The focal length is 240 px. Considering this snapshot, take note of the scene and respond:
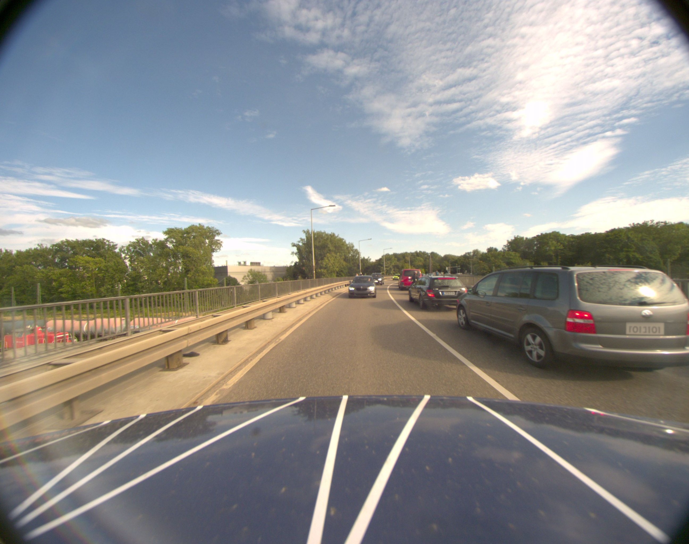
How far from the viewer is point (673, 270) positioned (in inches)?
3083

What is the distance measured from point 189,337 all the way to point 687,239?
133m

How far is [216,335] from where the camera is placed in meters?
4.41

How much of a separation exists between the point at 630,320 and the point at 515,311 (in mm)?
1354

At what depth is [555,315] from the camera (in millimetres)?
3528

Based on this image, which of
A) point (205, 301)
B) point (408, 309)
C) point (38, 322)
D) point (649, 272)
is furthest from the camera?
point (649, 272)

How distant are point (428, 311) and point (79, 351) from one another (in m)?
10.4

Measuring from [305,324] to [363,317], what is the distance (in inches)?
91.7

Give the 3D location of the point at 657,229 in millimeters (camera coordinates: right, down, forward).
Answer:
(100103, -14469, 77815)

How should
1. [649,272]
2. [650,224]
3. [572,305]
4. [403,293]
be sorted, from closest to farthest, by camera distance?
[572,305] → [403,293] → [649,272] → [650,224]

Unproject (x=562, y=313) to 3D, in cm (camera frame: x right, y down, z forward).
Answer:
(306, 54, 341)

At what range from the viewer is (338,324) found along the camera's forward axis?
7802 millimetres

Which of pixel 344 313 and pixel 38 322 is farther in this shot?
pixel 344 313

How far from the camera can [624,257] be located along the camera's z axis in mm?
75035

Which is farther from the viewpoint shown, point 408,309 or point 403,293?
point 403,293

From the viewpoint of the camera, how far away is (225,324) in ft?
15.2

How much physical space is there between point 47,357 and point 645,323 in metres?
10.1

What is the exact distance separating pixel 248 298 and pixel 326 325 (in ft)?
19.7

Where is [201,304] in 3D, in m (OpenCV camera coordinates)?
(-5.13, 1.04, 8.57)

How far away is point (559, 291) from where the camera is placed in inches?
141

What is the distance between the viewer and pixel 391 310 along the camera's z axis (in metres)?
10.9

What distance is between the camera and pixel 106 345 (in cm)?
527

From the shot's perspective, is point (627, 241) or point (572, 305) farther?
point (627, 241)
